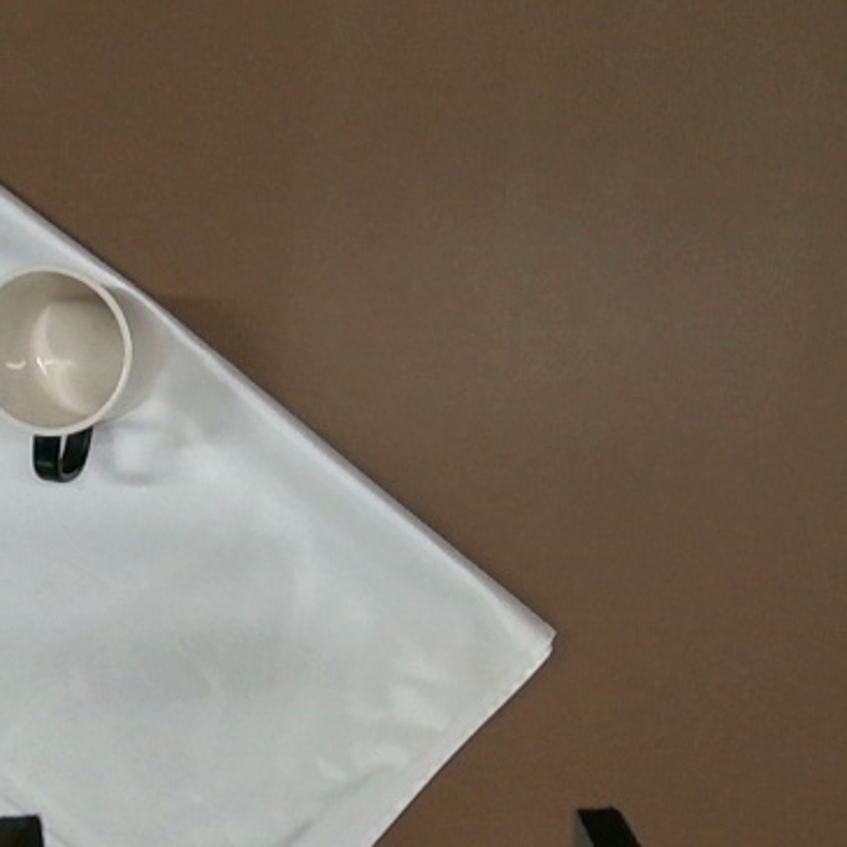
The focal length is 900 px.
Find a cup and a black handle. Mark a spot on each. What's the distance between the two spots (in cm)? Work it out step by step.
Cup: at (54, 356), depth ≈ 58.6 cm
Black handle: at (59, 460), depth ≈ 57.6 cm
Difference across the image ≈ 6.9 cm
Depth difference = 58.6 - 57.6 = 1.0 cm
Straight-line distance = √(difference across the image² + depth difference²) = √(6.9² + 1.0²) = 7.0 cm
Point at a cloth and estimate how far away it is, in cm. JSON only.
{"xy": [205, 655], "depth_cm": 60.3}
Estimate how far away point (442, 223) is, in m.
0.572
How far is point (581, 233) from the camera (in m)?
0.571
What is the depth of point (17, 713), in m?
0.609
